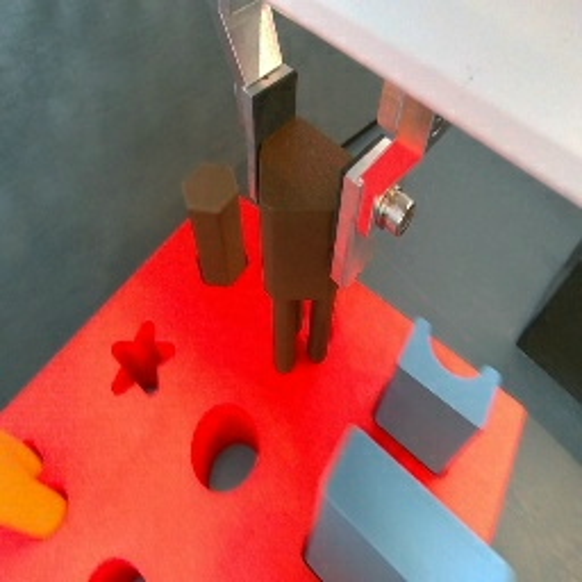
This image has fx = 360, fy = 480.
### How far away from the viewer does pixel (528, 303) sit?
28.7 cm

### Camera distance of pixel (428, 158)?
36.9 cm

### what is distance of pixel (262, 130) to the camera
13.3 cm

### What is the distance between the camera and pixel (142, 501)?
17.5 cm

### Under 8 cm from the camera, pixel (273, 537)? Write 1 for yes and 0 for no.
0

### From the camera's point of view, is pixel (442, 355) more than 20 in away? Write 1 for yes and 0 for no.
0

